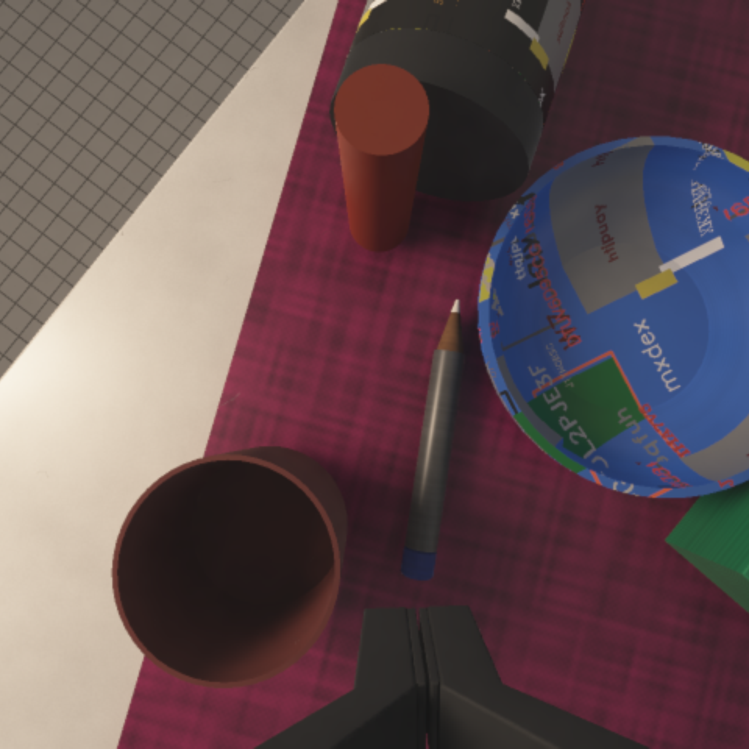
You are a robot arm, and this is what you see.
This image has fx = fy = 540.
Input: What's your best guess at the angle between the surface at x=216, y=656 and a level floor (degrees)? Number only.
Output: 89
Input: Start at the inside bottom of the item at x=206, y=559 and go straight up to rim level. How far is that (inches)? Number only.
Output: 2.2
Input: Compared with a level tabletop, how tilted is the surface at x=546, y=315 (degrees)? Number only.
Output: 2
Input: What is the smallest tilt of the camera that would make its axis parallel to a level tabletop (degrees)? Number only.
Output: 86
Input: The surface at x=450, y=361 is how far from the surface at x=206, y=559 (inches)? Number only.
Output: 4.6
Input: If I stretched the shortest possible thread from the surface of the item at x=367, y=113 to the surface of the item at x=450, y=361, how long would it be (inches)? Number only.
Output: 1.2
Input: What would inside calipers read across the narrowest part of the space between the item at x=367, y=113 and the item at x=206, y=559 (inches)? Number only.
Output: 3.2
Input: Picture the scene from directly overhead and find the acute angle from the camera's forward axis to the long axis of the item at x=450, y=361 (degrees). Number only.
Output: 9
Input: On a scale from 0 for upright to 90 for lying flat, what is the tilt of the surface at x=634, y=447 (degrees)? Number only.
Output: 55
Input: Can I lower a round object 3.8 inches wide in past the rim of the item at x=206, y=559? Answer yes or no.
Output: no
